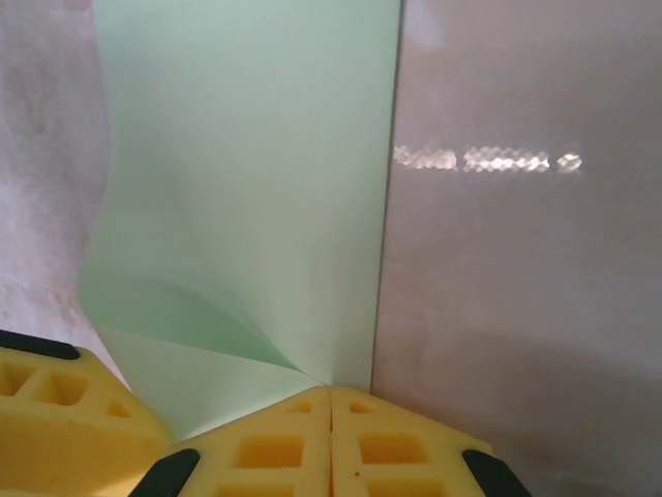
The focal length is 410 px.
aim check on the pale mint-green square paper sheet @ (231, 274), tolerance 0.6 in
Reply YES or NO.

NO

If the hand keeps moving straight where it points, how far until the fingertips are level with the pale mint-green square paper sheet @ (231, 274)?

0.9 in

